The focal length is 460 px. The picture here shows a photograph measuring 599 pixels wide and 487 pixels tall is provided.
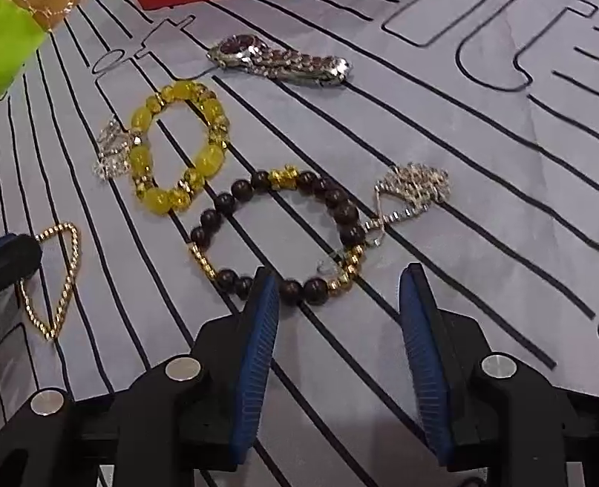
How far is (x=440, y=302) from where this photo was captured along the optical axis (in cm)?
12.9

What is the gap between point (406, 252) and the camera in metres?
0.141

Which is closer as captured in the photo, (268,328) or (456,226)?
(268,328)

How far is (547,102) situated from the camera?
147 millimetres

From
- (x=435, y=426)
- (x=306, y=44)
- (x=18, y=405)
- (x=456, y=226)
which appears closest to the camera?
(x=435, y=426)

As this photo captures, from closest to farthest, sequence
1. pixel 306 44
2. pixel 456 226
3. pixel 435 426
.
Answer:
1. pixel 435 426
2. pixel 456 226
3. pixel 306 44

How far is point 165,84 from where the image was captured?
0.782 feet

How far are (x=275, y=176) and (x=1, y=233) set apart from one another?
0.177 meters

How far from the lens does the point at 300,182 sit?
16.5 cm

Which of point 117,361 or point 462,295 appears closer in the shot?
point 462,295

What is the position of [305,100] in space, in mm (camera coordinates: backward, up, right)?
(-192, 61, 2)

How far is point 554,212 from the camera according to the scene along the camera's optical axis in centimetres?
12.7

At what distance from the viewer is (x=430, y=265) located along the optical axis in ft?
0.447

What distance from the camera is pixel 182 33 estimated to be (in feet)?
0.867

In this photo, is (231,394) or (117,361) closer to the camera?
(231,394)

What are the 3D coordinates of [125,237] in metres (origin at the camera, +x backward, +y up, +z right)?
(-0.189, 0.001, -0.075)

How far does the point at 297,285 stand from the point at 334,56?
0.116 meters

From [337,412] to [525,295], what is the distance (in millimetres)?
62

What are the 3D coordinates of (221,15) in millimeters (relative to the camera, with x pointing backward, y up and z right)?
(-258, 139, -51)

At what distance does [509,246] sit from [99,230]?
16.9 centimetres

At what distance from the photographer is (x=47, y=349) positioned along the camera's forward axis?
0.564ft

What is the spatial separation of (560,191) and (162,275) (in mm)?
144

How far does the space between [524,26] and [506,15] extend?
1.2 cm
